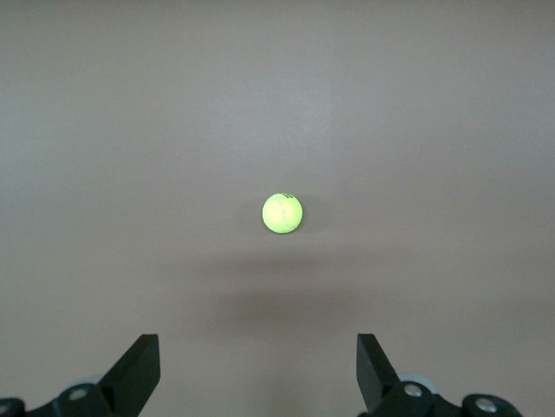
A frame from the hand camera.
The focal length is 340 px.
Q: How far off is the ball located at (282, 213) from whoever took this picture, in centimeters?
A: Roughly 53.1 centimeters.
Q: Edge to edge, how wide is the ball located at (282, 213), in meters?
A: Probably around 0.066 meters.
